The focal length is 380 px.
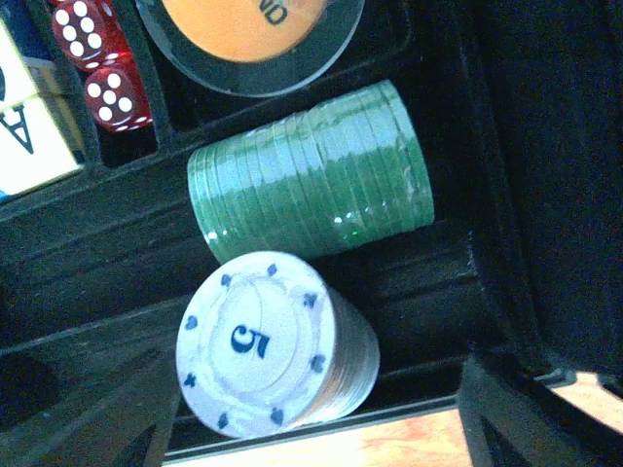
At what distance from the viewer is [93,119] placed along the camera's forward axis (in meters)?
0.112

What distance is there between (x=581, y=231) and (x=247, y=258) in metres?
0.078

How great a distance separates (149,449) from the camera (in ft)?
0.256

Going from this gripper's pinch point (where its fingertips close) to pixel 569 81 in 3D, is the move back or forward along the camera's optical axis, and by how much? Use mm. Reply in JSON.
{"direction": "back", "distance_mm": 17}

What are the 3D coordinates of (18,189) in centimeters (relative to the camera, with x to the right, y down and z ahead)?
(-8.9, -1.3, 11.4)

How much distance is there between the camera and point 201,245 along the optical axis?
13.3 cm

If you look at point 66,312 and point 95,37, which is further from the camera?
point 66,312

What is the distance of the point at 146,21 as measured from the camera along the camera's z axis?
0.101 meters

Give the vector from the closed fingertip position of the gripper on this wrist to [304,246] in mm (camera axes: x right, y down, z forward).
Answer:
(-3, -30, 2)

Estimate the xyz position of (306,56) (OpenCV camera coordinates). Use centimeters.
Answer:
(-0.2, -4.7, 10.2)

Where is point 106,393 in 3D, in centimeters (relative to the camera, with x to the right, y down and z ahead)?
(-3.6, 2.8, 6.6)

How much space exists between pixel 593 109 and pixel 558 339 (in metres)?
0.059

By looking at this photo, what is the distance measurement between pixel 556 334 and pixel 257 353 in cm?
7.9

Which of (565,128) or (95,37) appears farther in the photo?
(95,37)

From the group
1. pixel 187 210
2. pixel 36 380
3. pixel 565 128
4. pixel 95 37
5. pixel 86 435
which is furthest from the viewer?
pixel 36 380

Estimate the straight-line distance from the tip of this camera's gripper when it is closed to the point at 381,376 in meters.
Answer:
0.037

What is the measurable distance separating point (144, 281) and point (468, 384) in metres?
0.113

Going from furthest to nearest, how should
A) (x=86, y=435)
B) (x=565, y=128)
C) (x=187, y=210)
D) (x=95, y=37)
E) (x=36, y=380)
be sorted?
1. (x=36, y=380)
2. (x=187, y=210)
3. (x=95, y=37)
4. (x=565, y=128)
5. (x=86, y=435)

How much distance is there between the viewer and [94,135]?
0.112 m

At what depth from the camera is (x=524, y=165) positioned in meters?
0.088

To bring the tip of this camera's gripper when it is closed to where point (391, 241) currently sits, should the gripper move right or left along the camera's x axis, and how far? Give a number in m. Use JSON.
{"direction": "right", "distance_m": 0.025}

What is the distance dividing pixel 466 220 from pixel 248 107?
0.235 feet

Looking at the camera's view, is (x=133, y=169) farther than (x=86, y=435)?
Yes

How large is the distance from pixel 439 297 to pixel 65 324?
0.141 metres

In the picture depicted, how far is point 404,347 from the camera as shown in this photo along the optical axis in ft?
0.427

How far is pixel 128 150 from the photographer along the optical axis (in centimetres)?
11.4

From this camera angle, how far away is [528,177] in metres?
0.089
